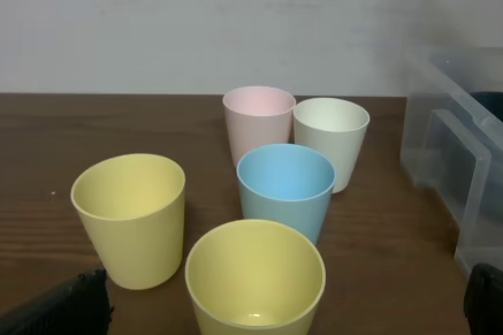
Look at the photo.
1. Were the blue cup @ [286, 174] swapped with the yellow cup @ [128, 197], would the blue cup @ [286, 174] move toward the left side of the frame? Answer in JSON.
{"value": "yes"}
2. Going straight to the blue cup @ [286, 174] from the yellow cup @ [128, 197], does the wrist move toward the image's right or left side? Answer in JSON.
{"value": "right"}
